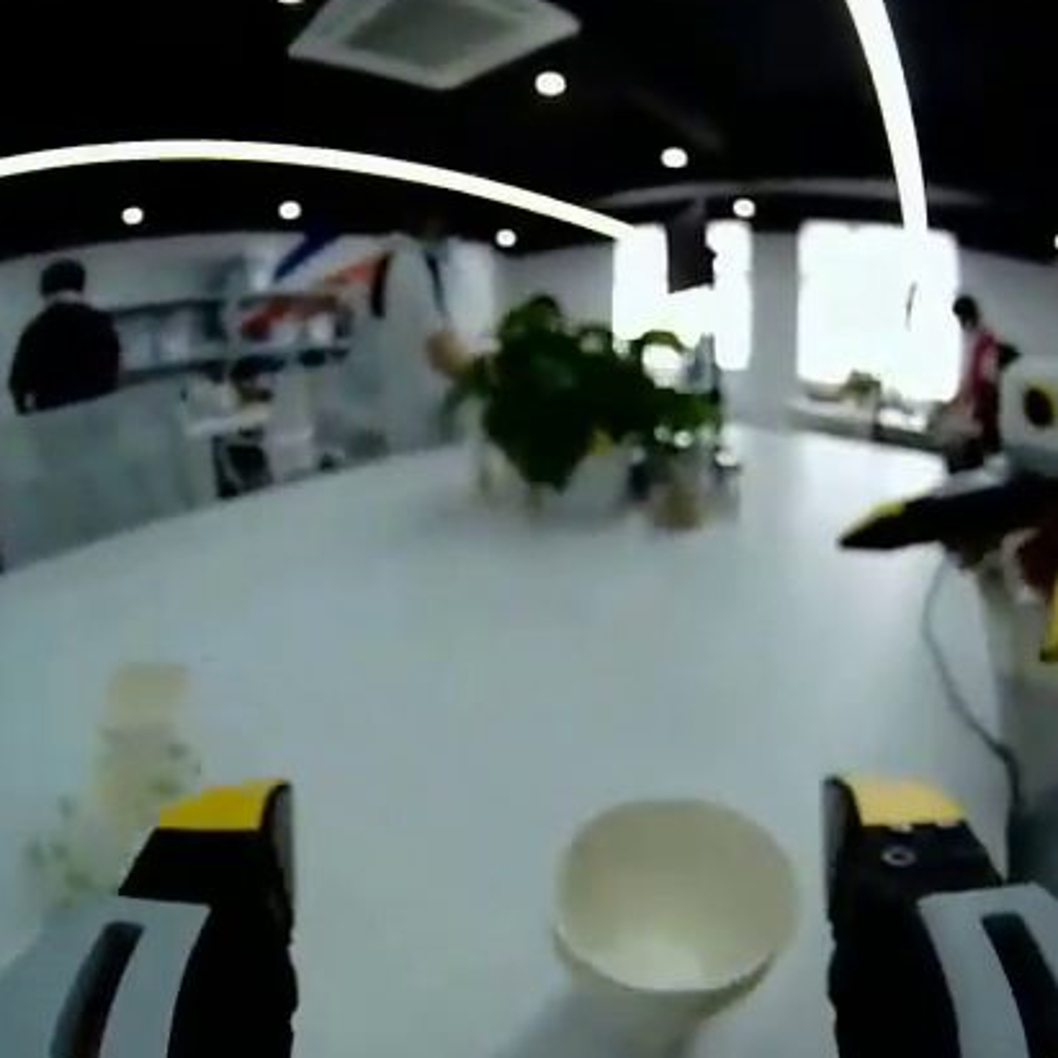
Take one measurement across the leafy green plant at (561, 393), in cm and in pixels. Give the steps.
Real span ≈ 30.8 cm
Opposite edges: (484, 434), (676, 334)
Apparent span = √((676 - 484)² + (434 - 334)²) = 216 px
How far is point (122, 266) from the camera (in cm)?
315.8
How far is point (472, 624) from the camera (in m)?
0.496
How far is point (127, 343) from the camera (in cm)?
338.5
